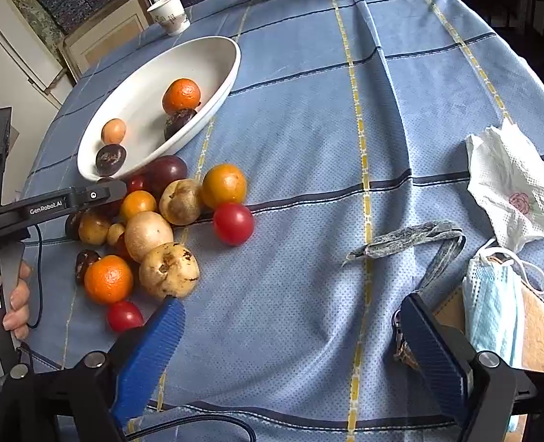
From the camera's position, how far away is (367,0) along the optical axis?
0.35m

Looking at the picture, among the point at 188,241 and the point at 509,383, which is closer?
the point at 509,383

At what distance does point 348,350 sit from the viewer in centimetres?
16.6

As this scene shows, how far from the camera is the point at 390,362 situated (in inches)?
5.93

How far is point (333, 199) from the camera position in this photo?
8.70 inches

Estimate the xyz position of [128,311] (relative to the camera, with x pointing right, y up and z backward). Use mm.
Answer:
(-118, -73, -219)

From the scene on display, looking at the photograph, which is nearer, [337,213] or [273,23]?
[337,213]

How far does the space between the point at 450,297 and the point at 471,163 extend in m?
0.10

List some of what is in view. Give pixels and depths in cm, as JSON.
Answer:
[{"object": "table", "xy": [389, 103], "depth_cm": 23.4}]

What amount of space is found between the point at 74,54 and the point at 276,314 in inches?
70.47

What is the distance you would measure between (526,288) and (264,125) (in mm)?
259

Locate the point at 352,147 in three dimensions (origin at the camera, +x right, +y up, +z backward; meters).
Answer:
(0.066, 0.061, -0.236)

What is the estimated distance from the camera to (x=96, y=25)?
3.630 feet

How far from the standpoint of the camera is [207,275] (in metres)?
0.23

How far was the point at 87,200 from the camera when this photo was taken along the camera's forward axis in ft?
0.71

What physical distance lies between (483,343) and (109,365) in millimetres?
155

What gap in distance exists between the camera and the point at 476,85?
213mm
